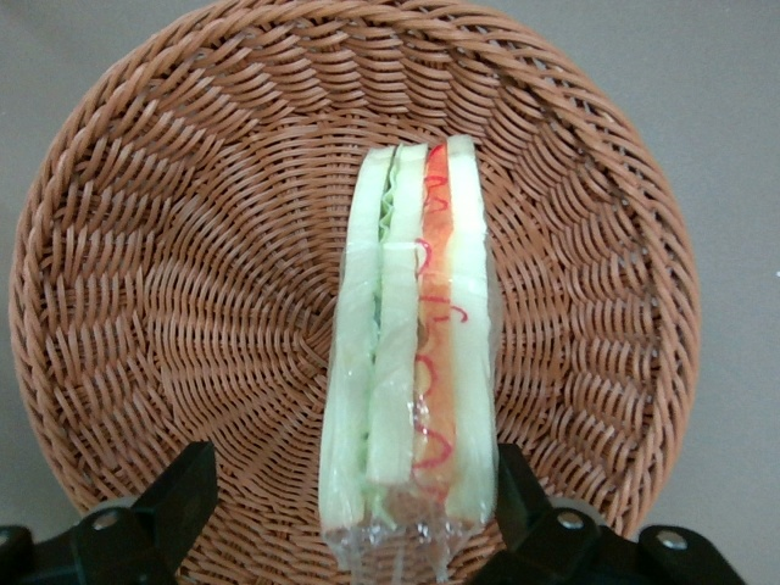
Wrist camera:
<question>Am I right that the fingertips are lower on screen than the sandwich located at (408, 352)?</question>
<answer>Yes.</answer>
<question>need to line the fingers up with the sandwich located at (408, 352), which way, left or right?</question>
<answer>From what I can see, right.</answer>
